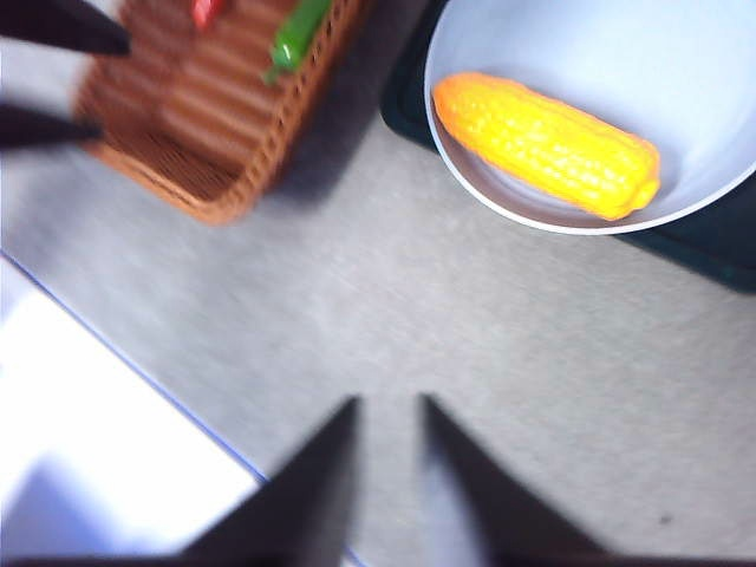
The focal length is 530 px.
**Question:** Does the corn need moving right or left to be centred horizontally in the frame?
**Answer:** Left.

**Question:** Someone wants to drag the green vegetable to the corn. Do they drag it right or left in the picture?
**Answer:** Right.

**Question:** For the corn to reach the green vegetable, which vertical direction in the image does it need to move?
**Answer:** Up.

